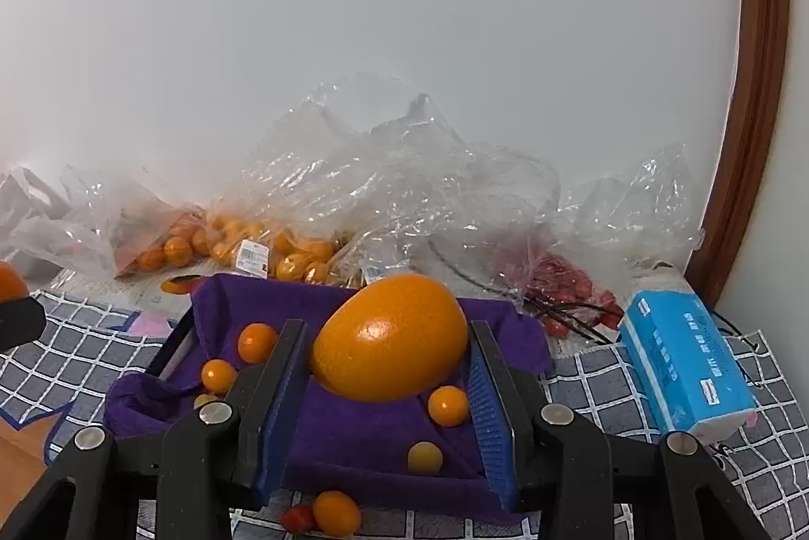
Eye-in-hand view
Input: Taking the top-left corner as the origin, which would have the maximum y pixel coordinate, the kumquat near 337,512 or the blue tissue pack near 682,362? Return JSON.
Output: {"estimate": "the kumquat"}
Input: If pixel size alone were used to judge real size, would that method overestimate or underestimate the blue tissue pack near 682,362 relative to the smooth oval orange near 389,348? Return JSON.
Output: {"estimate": "underestimate"}
Input: If a robot sorting these two by position mixed up its rule and ordered them left-to-right instead of right-to-left, which comes first, the blue tissue pack near 682,362 or the kumquat near 337,512? Return JSON.
Output: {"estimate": "the kumquat"}
Input: In the camera's view, should the gripper head right or left to get from the red cherry tomato near 297,517 to the blue tissue pack near 682,362? Return JSON.
Output: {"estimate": "right"}
Input: Which of the smooth oval orange near 389,348 or the kumquat near 337,512 has the larger y coordinate if y increases downward in the image? Return JSON.
Output: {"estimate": "the kumquat"}
